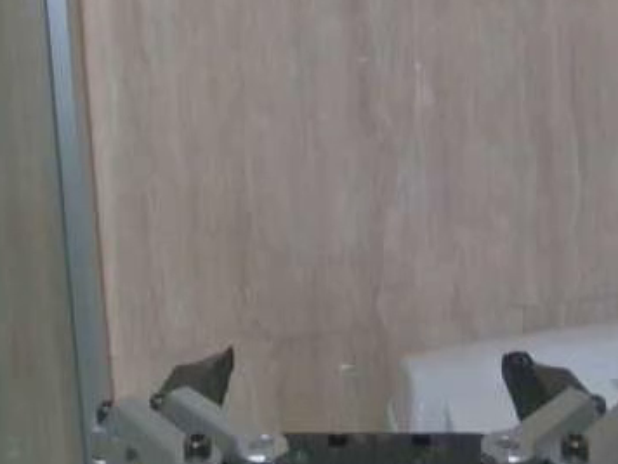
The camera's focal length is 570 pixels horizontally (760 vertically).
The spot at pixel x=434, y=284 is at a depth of 79.5 centimetres.
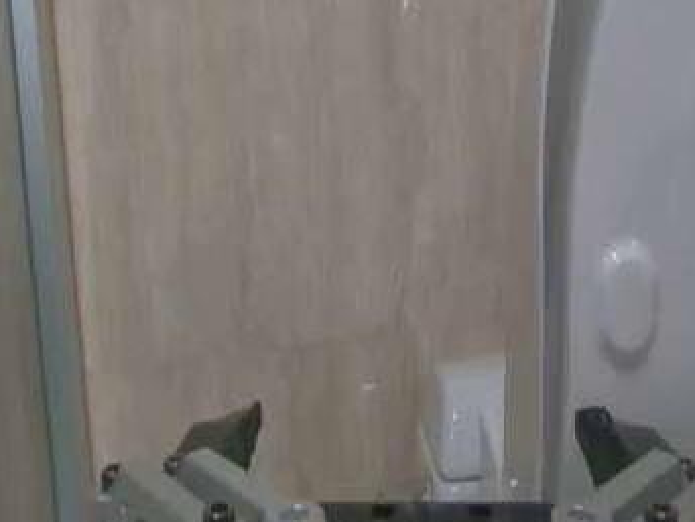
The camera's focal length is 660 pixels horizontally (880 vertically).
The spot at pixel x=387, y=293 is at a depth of 78.2 centimetres.
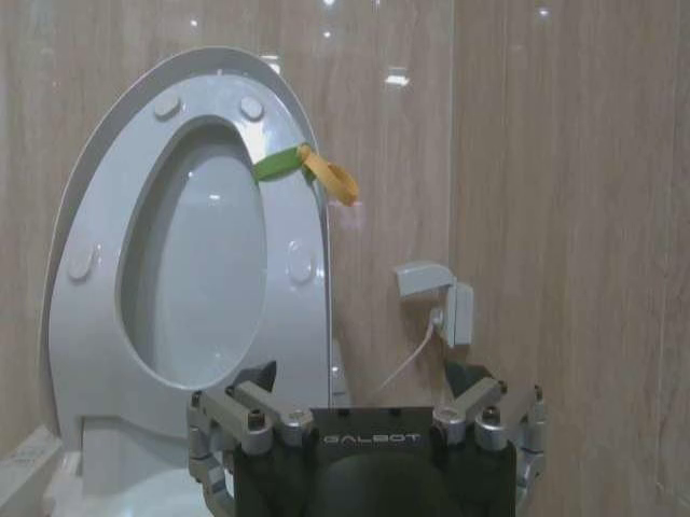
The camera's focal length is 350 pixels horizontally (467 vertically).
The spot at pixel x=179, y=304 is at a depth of 53.6 centimetres.
